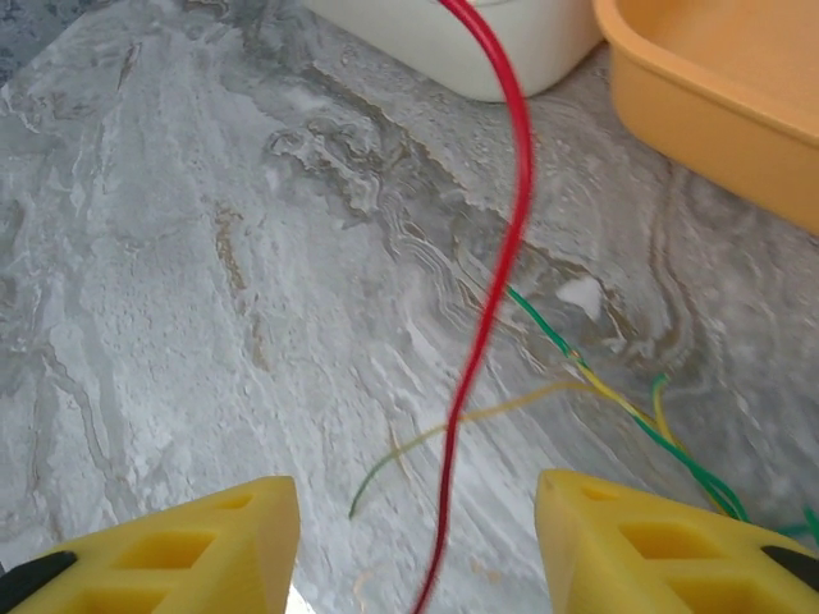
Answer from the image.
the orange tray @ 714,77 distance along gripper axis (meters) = 0.125
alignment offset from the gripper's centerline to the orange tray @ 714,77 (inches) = right by 4.2 / up by 2.8
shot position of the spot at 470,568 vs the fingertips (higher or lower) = lower
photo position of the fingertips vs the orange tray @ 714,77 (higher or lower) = lower
